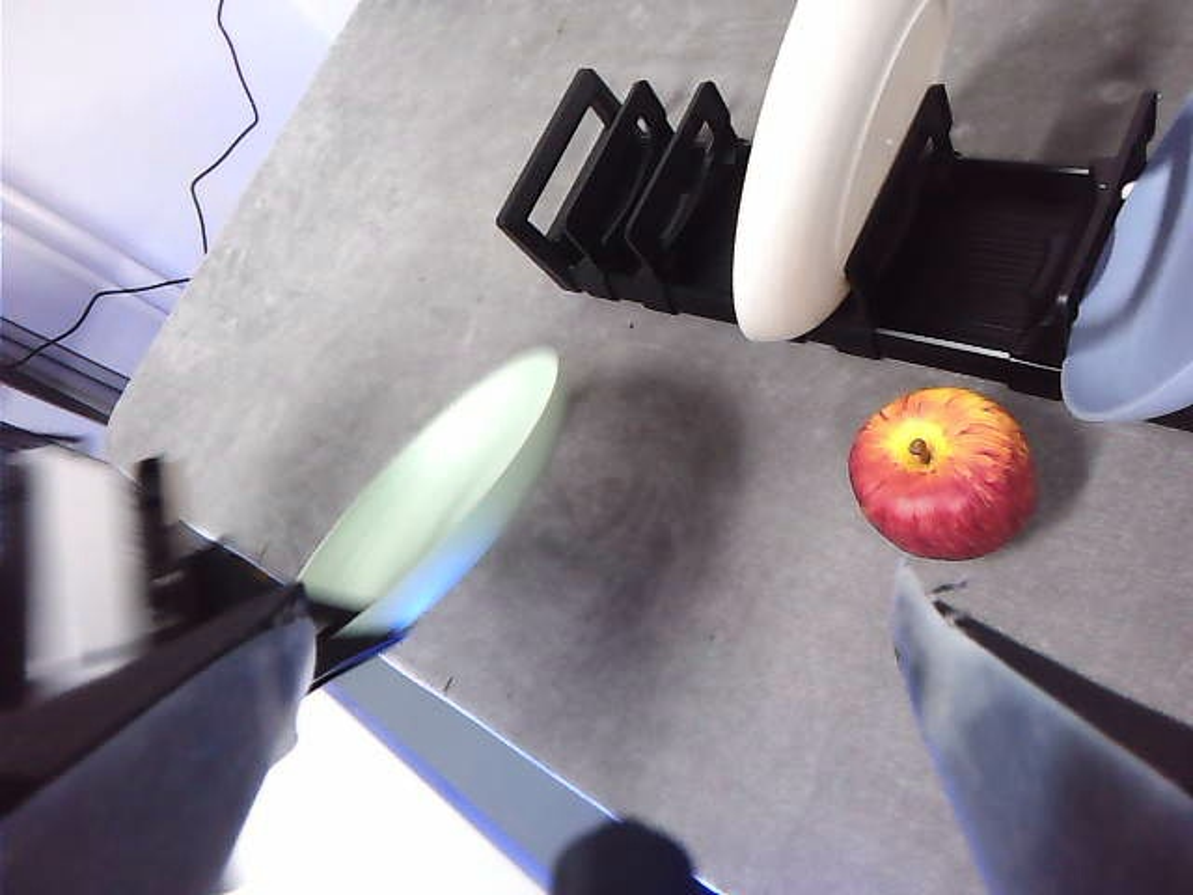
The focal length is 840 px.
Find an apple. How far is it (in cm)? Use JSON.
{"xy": [942, 470], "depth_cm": 33.9}
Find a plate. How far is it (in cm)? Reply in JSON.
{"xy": [438, 491], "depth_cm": 46.0}
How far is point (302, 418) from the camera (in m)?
0.682
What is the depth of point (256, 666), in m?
0.109
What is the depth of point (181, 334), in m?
0.838
